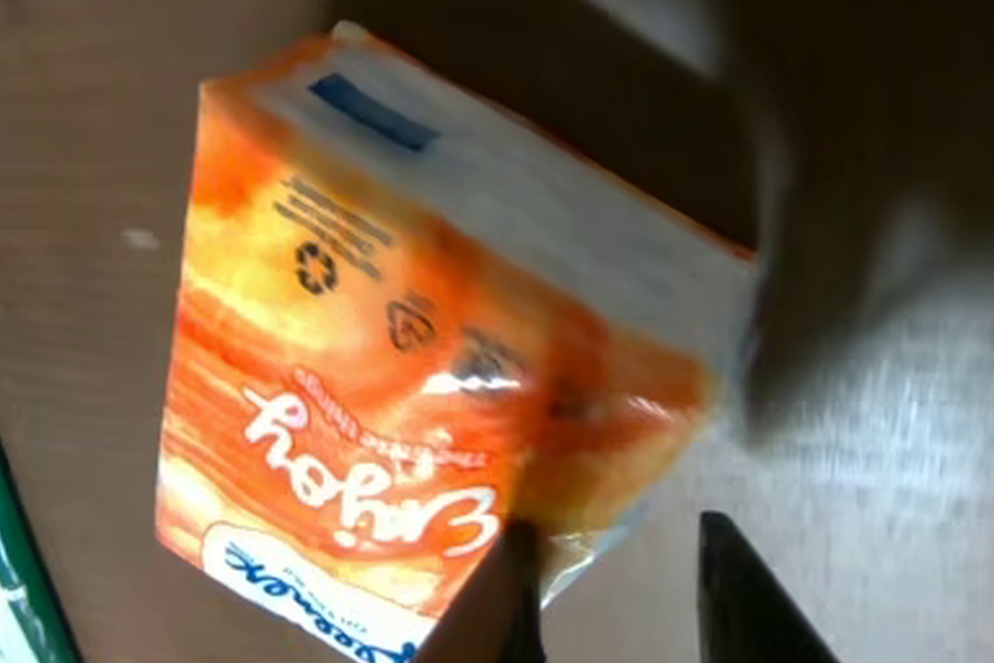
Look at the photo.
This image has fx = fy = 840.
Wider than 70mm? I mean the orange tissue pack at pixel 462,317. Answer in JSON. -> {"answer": false}
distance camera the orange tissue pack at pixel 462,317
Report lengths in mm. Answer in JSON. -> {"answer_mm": 76}
